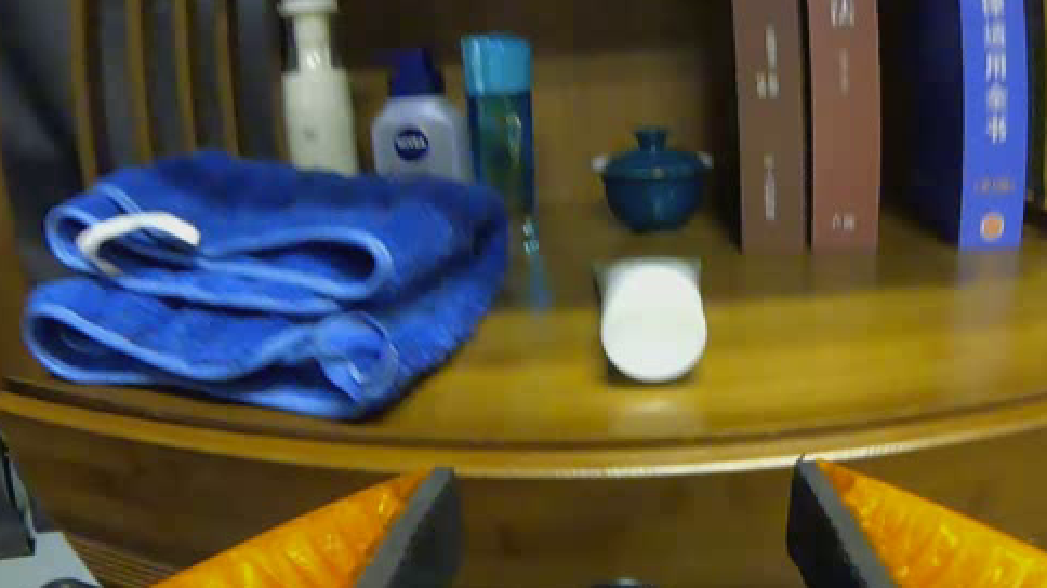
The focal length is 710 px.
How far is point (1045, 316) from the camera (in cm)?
25.6
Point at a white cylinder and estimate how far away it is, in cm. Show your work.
Position in the image: (652, 301)
Edge pixels: (600, 319), (706, 319)
Size in pixels = 706 - 600 = 106 px
Actual size ≈ 3.5 cm
Depth = focal length · actual size / size in pixels = 710 · 3.5 / 106 = 23.4 cm
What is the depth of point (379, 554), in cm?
9.9
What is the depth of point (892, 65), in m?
0.456
